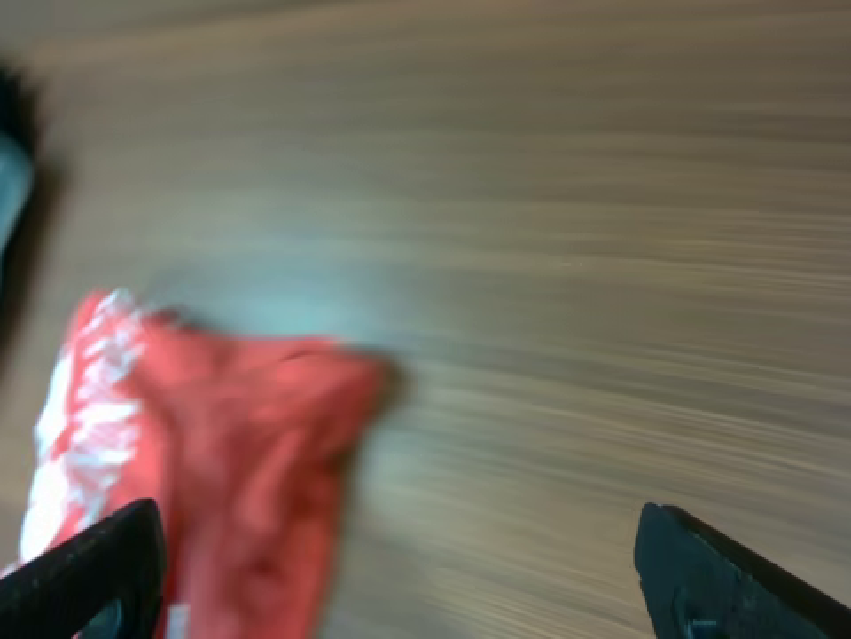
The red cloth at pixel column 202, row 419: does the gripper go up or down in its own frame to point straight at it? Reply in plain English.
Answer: In the end effector's frame, pointing straight at the red cloth at pixel column 202, row 419 requires the gripper to move down.
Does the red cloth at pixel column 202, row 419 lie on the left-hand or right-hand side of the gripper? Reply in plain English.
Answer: Horizontally, the red cloth is offset from the gripper to the left.
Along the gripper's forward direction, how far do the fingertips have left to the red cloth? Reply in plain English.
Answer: To be level with the red cloth, the gripper must still advance 0.174 m.
